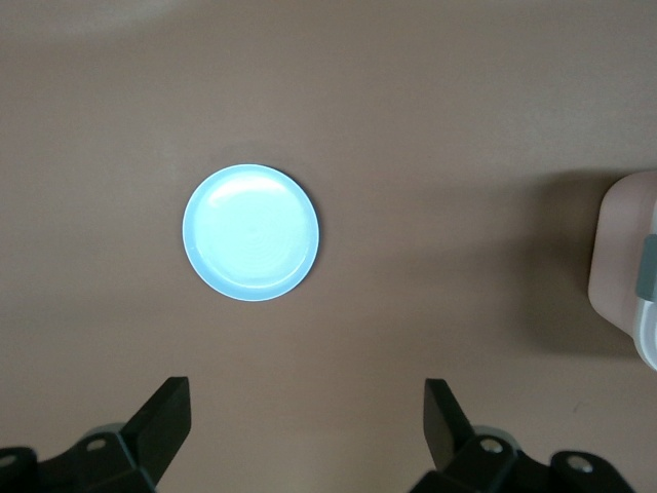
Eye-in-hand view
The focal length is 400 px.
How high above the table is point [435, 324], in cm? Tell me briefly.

Relative to the table, the height of point [435, 324] is 0.0 centimetres.

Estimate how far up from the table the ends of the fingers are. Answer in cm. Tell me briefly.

To bring its tips level with the table, the hand must descend 39.2 centimetres.

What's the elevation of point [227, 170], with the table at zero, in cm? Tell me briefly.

Measured up from the table, point [227, 170] is at 1.6 centimetres.

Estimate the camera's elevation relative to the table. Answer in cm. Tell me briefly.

The camera is 54.2 centimetres above the table.

